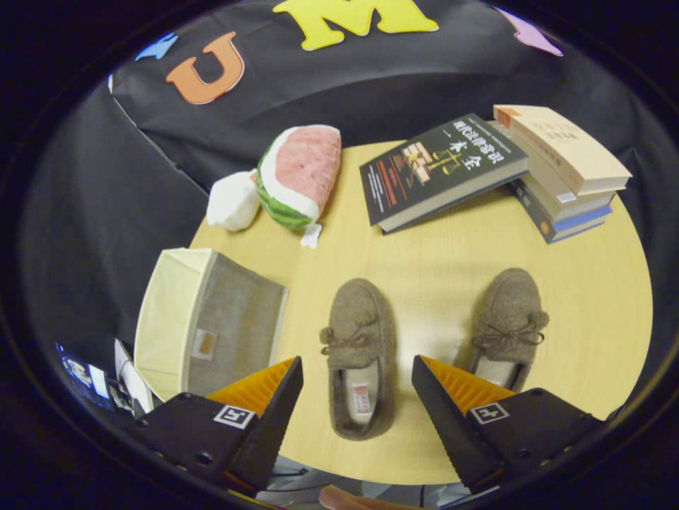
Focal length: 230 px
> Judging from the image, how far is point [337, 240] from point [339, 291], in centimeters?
~14.1 centimeters
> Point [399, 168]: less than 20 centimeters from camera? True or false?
False.
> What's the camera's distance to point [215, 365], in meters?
Its depth is about 0.230 meters.
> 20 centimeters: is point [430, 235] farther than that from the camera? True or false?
True.
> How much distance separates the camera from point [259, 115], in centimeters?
The camera is 55.8 centimeters from point [259, 115].
